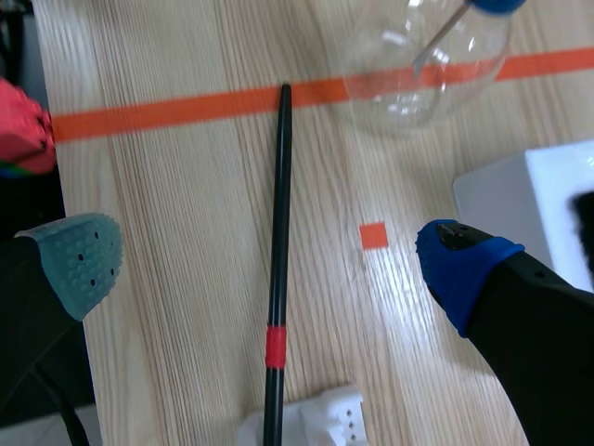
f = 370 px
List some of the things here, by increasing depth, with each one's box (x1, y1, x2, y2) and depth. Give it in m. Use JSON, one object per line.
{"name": "white box", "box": [454, 141, 594, 292], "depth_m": 0.214}
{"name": "red plastic object", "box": [0, 79, 56, 175], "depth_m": 0.222}
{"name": "white plastic part", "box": [238, 387, 368, 446], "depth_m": 0.228}
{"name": "black stick", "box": [264, 85, 292, 446], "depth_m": 0.237}
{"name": "red plastic object", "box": [359, 222, 389, 250], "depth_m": 0.270}
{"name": "clear glass jar", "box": [342, 0, 523, 129], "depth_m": 0.273}

